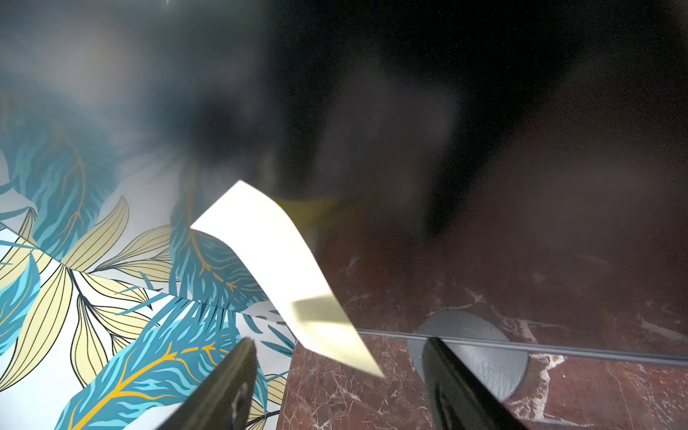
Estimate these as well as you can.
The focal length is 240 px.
Input: Compute the depth of the spot at (435, 393) in camera coordinates. Round it.
Output: Roughly 8 cm.
Input: Compute the depth of the spot at (367, 409) in camera coordinates. Round it.
Output: Roughly 48 cm.
Input: Compute the depth of the spot at (91, 332) in camera coordinates. Round it.
Output: Roughly 54 cm.
Input: Compute the depth of the spot at (224, 317) in camera coordinates. Round it.
Output: Roughly 72 cm.
Input: Compute the depth of the spot at (68, 402) in camera coordinates. Round it.
Output: Roughly 49 cm.
Input: Compute the depth of the spot at (235, 392) in camera coordinates. Round it.
Output: Roughly 8 cm.
